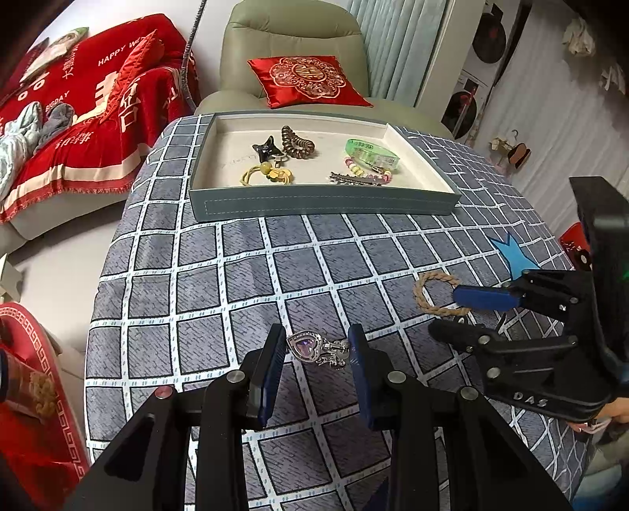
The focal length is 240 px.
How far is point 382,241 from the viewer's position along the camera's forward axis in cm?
21.9

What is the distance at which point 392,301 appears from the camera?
18.1 cm

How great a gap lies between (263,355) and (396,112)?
1.064 m

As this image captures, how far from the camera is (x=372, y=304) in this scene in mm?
177

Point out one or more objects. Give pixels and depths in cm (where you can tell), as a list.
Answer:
- heart pendant [315,350]: 14.6 cm
- green armchair [291,43]
- red-draped sofa [87,114]
- red cushion [311,81]: 72.3 cm

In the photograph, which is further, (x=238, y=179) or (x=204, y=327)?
(x=238, y=179)

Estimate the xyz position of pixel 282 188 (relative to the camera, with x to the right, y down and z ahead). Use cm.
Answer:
(-2.8, -6.5, 18.9)

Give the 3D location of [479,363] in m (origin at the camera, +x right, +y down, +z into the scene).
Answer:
(0.097, 0.056, 0.113)

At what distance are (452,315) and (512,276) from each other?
0.143 m

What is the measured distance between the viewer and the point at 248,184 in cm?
22.9

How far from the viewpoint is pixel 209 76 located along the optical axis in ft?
3.334

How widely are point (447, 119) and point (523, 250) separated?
1663mm

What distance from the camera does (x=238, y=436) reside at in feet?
0.184

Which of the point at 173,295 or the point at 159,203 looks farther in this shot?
the point at 159,203

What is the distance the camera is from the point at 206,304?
156 millimetres

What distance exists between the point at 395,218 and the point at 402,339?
0.441 feet

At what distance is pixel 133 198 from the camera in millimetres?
197
